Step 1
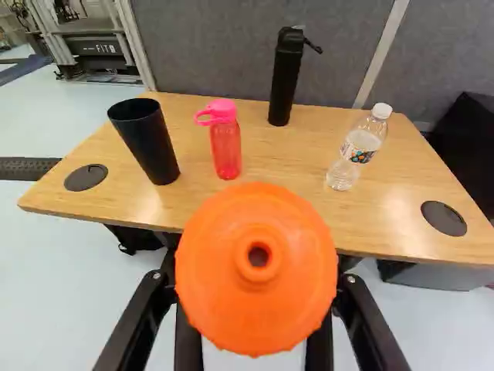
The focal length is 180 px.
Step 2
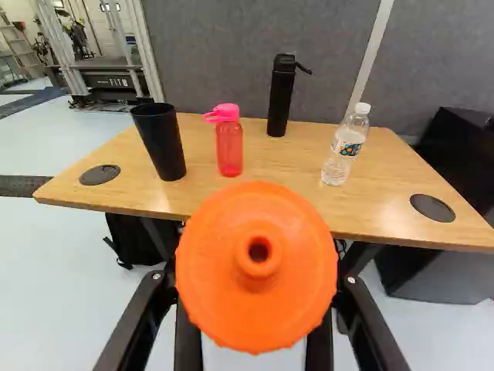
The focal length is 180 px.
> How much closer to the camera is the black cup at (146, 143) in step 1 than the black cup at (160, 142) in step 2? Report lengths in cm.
5.6 cm
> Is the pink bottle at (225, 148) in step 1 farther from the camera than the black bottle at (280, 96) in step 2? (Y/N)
N
